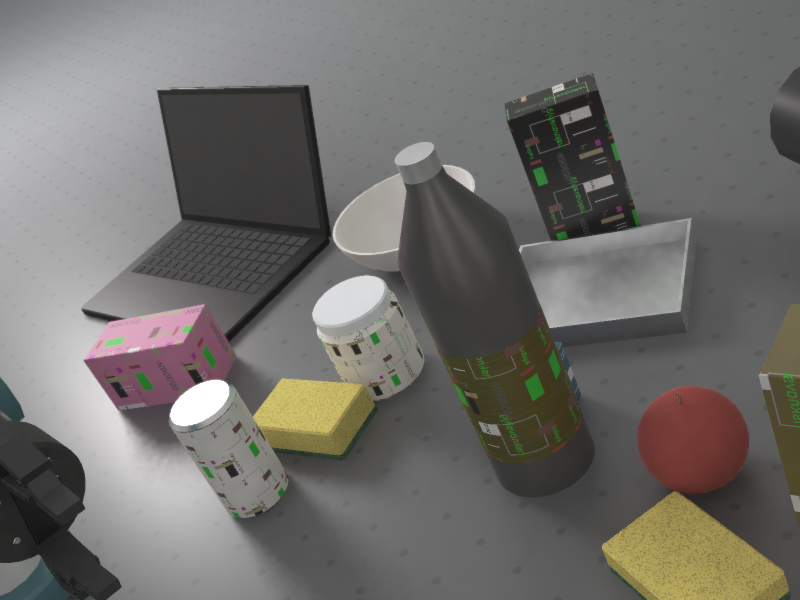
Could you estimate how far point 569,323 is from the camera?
1075 millimetres

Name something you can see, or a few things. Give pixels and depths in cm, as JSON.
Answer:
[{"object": "laptop", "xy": [230, 206], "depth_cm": 150.5}, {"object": "sponge", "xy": [315, 417], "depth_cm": 105.3}]

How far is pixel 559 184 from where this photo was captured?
3.699ft

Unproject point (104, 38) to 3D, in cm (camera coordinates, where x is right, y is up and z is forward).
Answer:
(-70.2, 62.1, 262.6)

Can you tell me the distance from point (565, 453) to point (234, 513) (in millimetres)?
325

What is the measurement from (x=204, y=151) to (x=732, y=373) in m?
0.832

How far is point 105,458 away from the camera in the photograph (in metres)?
1.200

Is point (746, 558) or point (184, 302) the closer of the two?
point (746, 558)

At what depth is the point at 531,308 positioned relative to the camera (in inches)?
32.78

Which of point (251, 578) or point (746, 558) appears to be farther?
point (251, 578)

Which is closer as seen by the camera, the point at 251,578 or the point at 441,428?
the point at 251,578

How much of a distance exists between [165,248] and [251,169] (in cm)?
18.8

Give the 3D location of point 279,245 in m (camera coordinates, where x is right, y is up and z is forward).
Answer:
(-0.154, 0.070, 1.414)

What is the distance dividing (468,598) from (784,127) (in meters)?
0.461

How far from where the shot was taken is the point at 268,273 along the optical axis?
1367 mm

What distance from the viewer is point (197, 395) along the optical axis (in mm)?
998

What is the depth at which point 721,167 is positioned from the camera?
3.927 ft

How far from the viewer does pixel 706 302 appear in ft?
3.372
